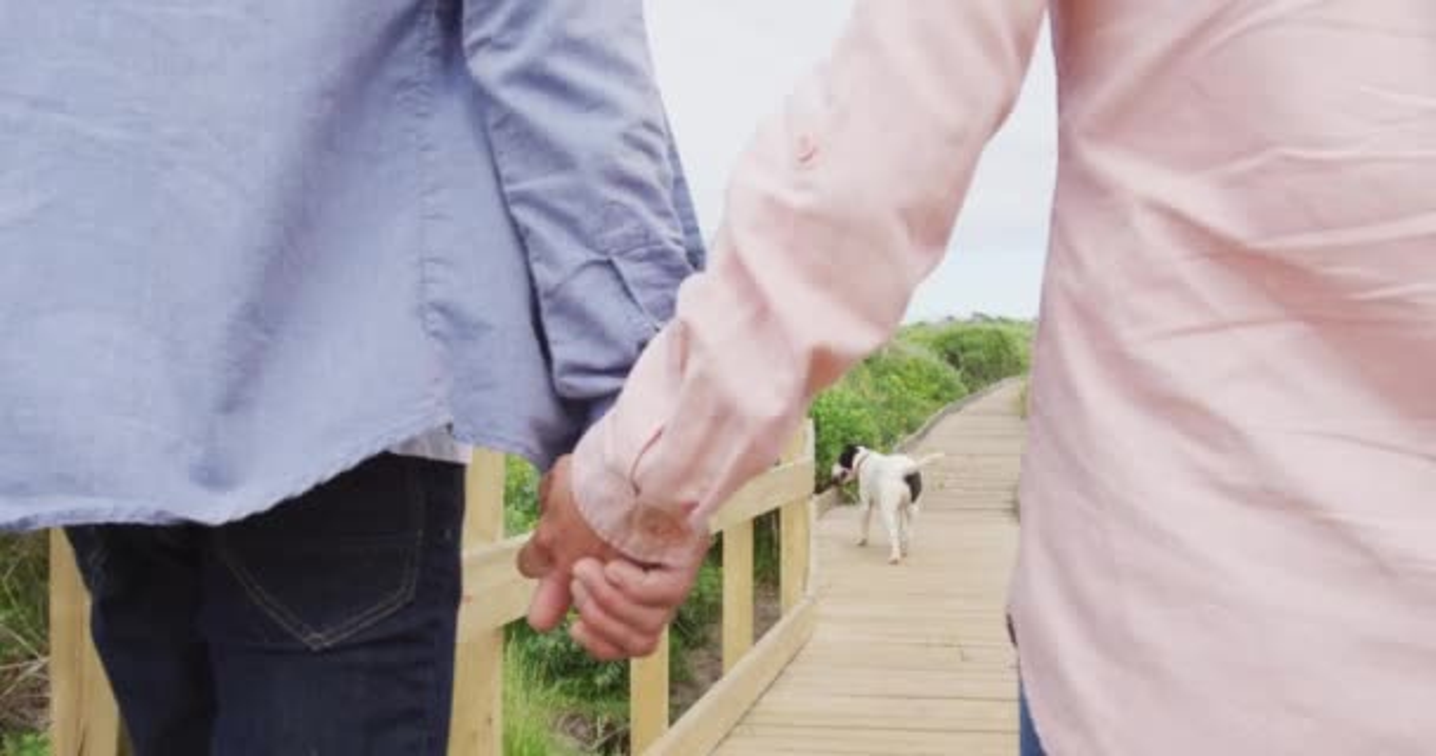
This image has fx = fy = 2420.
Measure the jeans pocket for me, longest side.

Approximately 0.5 ft

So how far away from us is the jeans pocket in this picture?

Approximately 5.3 ft

